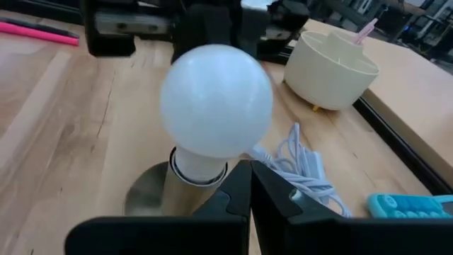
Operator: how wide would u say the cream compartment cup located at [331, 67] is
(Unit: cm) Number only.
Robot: 14.2
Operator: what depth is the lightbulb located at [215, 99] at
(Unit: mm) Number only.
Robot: 103
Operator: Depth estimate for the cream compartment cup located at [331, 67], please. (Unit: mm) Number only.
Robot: 361
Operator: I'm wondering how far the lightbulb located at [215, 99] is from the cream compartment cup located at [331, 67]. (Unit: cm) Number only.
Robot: 32.0
